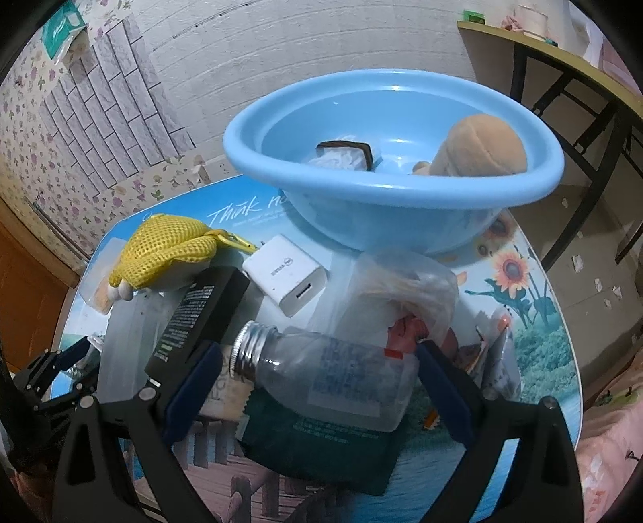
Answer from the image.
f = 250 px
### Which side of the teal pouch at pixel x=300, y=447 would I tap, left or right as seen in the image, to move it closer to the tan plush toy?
left

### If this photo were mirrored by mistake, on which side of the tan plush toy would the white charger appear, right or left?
right

